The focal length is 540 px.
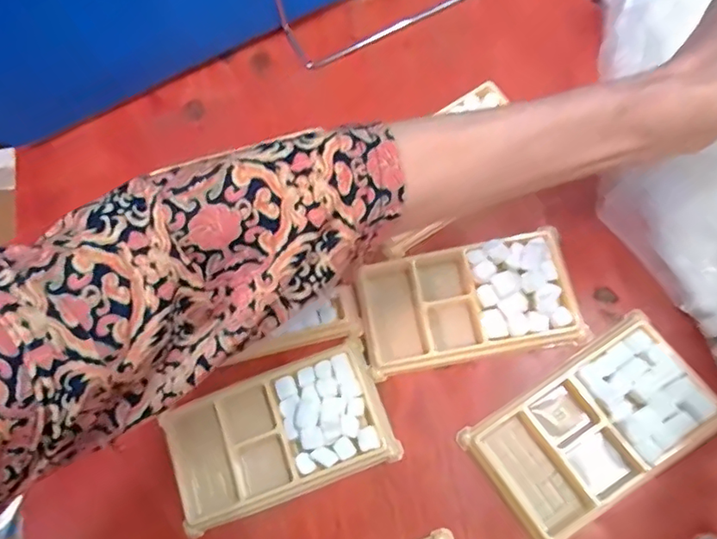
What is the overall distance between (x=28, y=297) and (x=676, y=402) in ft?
1.084

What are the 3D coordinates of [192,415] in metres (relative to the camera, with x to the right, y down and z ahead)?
(-0.105, 0.092, 0.333)

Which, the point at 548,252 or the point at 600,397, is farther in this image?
the point at 548,252

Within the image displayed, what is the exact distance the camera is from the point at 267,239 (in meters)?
0.223

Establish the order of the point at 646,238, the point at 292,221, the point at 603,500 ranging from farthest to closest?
1. the point at 646,238
2. the point at 603,500
3. the point at 292,221

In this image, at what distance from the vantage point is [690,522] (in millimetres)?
296

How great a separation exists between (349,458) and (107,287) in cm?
18.1

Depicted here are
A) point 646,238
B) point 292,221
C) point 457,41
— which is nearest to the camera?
point 292,221

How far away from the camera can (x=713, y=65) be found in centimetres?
22.6

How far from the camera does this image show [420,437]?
12.86 inches

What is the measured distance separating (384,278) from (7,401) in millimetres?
236

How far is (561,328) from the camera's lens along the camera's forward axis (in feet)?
1.088

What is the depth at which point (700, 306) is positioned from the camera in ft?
1.060

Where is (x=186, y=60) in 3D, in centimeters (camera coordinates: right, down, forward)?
(-13.9, -16.8, 43.9)

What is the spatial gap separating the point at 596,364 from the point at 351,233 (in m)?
0.185

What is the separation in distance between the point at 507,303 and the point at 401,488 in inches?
5.18

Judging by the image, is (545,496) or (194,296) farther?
(545,496)

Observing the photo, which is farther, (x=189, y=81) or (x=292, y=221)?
(x=189, y=81)

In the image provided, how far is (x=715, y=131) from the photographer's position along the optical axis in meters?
0.238

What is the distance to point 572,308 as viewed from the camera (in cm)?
33.7

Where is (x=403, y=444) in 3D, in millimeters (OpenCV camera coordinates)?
(27, 108, 326)

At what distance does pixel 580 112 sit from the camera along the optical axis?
22.8cm
